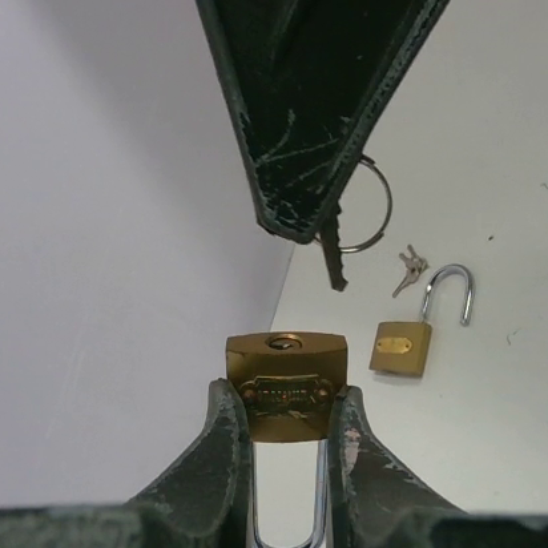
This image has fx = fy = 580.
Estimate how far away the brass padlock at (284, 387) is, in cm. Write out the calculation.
Real span ≈ 2.6 cm
Opposite edges: (234, 387), (343, 387)
Apparent span = 343 - 234 = 109 px
Distance = focal length · real span / apparent span = 580 · 2.6 / 109 = 13.8 cm
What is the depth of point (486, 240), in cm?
53.2
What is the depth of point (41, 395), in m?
0.690
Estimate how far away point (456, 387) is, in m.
0.511
